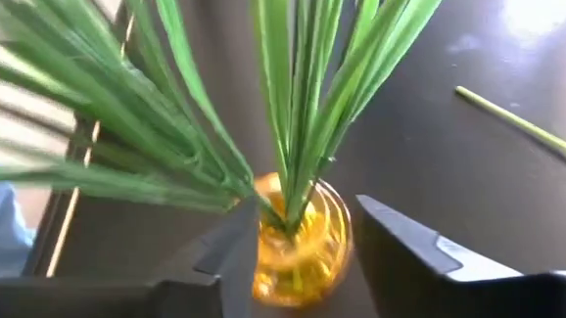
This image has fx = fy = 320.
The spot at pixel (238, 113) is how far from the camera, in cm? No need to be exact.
About 30 cm from the camera.
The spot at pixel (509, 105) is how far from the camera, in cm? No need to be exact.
About 28 cm from the camera.
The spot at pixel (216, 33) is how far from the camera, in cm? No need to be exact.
About 35 cm from the camera.
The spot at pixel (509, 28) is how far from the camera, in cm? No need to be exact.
About 33 cm from the camera.
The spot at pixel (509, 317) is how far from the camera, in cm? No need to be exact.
About 5 cm from the camera.
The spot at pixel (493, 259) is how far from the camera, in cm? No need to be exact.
About 23 cm from the camera.
